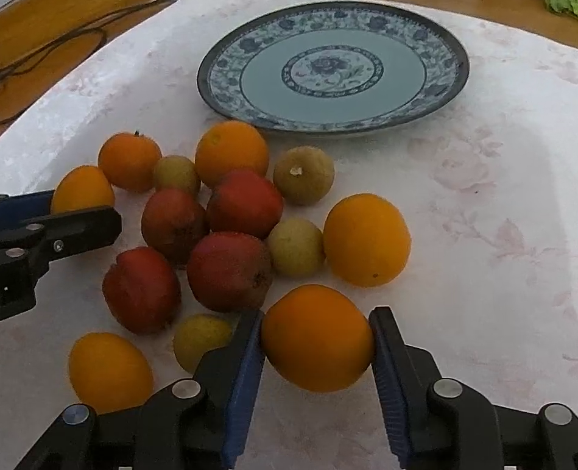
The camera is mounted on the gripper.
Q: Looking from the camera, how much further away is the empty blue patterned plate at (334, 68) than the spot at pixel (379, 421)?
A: About 113mm.
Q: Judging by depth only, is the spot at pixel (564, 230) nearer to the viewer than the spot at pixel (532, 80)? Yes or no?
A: Yes.
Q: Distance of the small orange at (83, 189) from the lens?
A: About 156mm.
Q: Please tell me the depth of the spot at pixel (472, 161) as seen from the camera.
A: About 176mm.
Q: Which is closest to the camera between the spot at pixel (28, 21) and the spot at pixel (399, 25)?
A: The spot at pixel (399, 25).
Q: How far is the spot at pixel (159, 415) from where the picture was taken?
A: About 67mm.
